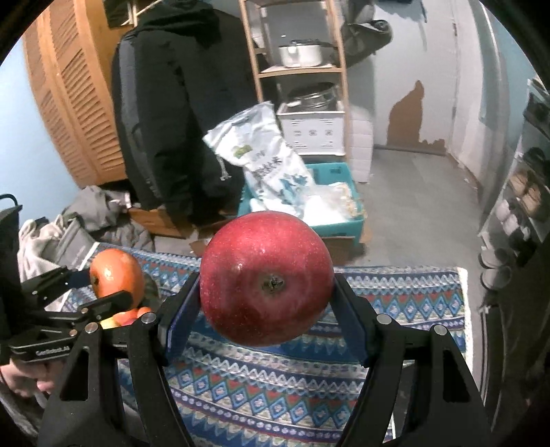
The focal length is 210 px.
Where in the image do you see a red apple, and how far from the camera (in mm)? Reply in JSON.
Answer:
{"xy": [266, 278], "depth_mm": 91}

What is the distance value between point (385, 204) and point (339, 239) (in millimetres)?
647

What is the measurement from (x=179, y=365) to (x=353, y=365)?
321 millimetres

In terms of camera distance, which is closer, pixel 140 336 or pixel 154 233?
pixel 140 336

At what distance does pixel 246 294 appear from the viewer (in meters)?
0.090

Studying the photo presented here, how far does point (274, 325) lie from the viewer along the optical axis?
91 millimetres

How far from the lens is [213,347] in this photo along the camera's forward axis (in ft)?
1.137

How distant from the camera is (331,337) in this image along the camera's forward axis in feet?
1.102

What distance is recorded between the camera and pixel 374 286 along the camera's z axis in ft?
1.182

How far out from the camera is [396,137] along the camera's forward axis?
4.230ft

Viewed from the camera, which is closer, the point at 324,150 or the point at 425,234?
the point at 324,150

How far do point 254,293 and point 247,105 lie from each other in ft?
2.219

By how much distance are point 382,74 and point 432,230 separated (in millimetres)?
1036

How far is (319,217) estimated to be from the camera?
563 millimetres

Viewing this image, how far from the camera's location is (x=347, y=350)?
0.311 meters

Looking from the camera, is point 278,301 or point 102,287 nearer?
point 278,301

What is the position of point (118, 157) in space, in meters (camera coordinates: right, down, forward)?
(-0.652, -0.287, 0.740)

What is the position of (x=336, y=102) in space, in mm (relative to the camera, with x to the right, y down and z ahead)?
(263, -449, 672)
